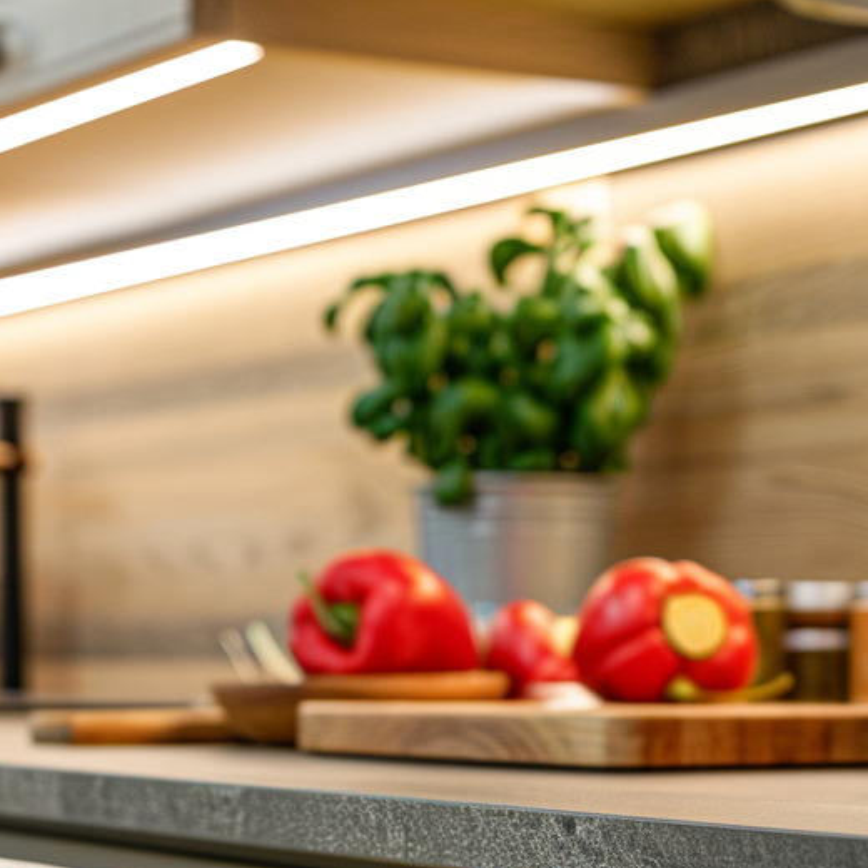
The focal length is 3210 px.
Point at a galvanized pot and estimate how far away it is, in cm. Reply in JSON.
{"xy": [523, 538], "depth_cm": 185.9}
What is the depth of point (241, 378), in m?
2.391
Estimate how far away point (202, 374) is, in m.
2.454
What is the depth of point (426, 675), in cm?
160.5
